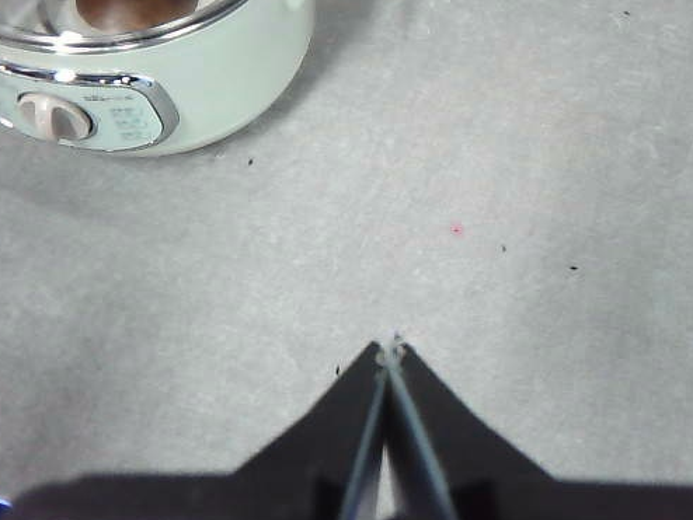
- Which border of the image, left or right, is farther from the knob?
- right
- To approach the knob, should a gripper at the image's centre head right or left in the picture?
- left
